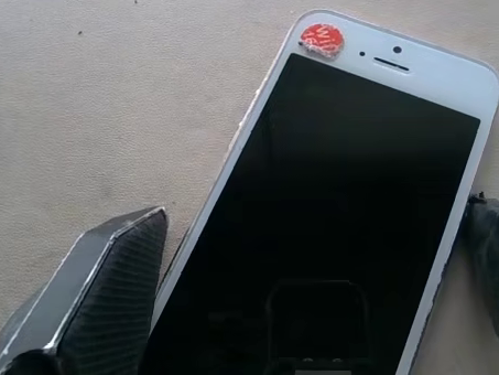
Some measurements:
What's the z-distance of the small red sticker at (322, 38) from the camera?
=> It's roughly 12.1 cm from the lens.
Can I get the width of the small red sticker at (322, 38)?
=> That'd be about 1.1 cm.
